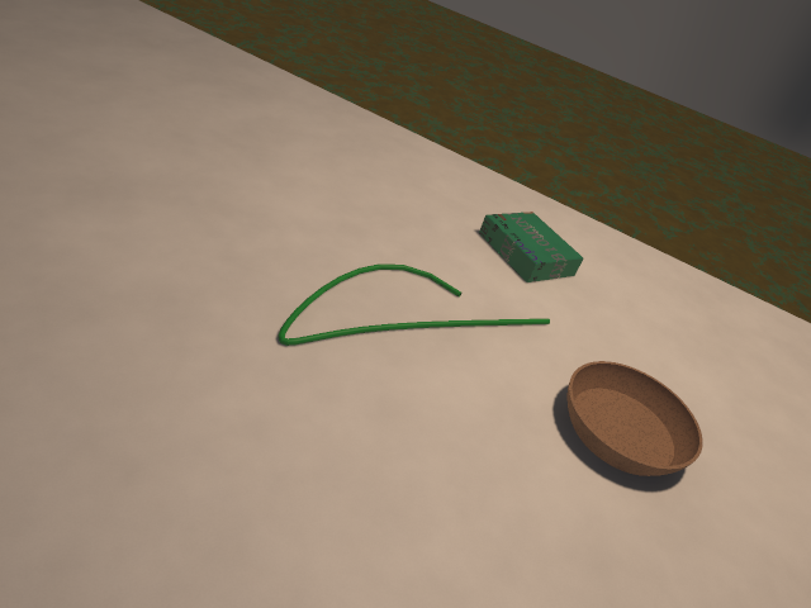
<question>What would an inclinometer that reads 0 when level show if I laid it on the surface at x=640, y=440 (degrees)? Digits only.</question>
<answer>0</answer>
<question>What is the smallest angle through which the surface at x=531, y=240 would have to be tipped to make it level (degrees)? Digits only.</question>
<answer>0</answer>
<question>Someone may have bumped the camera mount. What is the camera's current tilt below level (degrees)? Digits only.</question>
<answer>37</answer>
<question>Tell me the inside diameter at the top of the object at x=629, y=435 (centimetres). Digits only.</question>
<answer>9</answer>
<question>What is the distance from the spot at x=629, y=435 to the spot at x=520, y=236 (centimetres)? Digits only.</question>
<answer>21</answer>
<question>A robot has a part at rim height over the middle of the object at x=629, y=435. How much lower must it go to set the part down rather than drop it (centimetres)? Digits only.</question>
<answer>2</answer>
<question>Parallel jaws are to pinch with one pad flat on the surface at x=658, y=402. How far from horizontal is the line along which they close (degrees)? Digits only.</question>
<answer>27</answer>
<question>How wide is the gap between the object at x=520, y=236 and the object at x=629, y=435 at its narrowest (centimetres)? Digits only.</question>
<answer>11</answer>
